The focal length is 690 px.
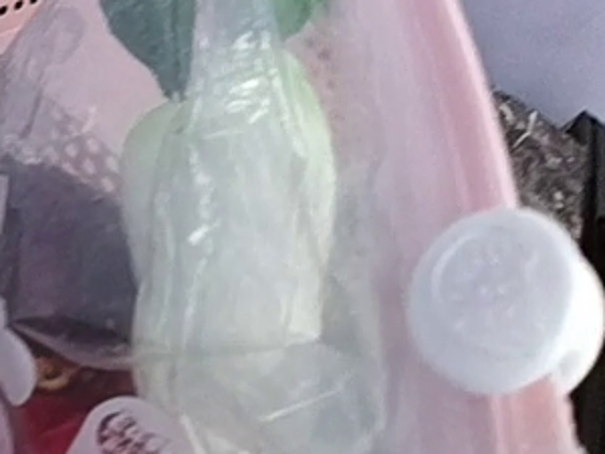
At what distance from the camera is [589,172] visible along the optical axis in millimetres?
662

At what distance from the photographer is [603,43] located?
0.691 m

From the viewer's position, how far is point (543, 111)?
30.17 inches

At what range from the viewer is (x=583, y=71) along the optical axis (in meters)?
0.719
